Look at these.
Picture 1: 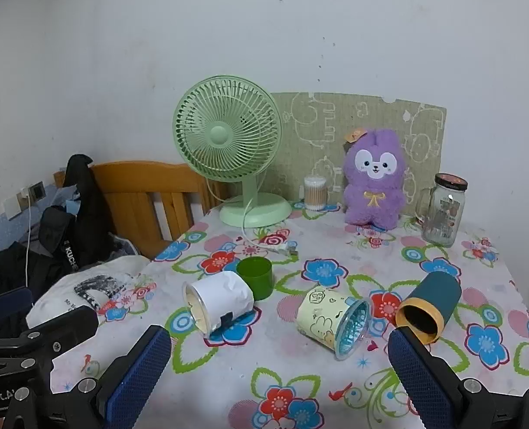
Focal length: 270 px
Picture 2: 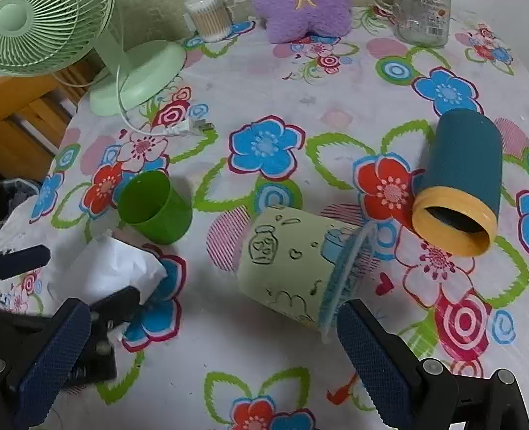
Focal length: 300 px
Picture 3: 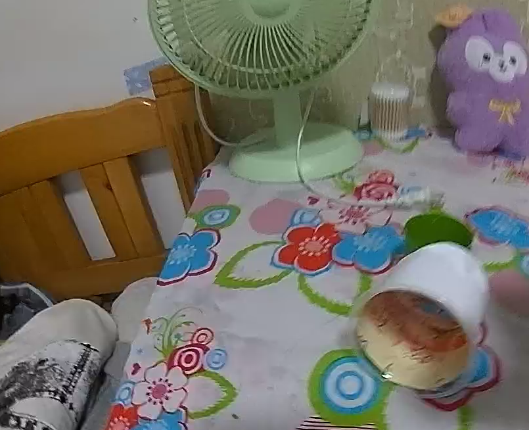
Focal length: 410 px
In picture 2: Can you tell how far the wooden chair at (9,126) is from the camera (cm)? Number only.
53.2

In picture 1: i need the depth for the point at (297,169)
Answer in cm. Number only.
68.2

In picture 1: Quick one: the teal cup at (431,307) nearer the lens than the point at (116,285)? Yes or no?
Yes.

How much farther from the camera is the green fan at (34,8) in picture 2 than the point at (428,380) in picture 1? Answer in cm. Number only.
12.2

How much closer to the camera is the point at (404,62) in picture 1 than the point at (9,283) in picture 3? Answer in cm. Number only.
28.5

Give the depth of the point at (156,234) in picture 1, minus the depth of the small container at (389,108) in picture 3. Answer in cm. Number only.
39.0

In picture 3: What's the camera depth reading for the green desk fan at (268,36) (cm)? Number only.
35.4

